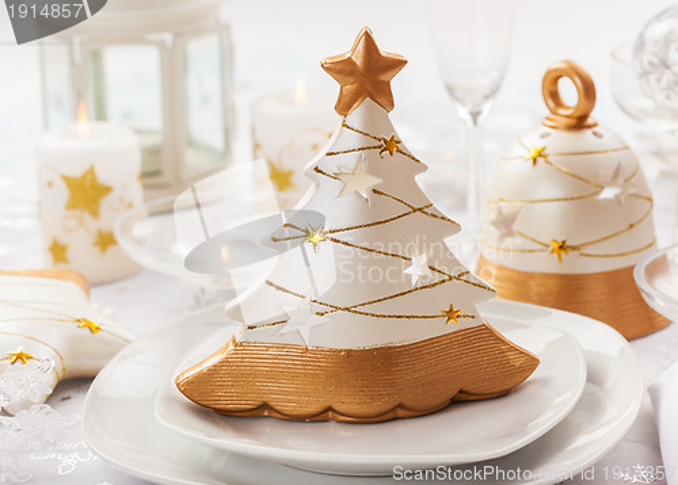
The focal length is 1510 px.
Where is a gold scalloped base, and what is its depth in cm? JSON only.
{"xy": [358, 378], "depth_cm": 71.3}
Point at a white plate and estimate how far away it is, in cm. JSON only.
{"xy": [408, 434], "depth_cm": 69.9}
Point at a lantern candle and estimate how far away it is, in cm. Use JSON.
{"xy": [87, 195], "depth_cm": 101.6}
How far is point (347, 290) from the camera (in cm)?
71.9
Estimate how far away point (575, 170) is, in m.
0.87
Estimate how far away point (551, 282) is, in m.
0.89
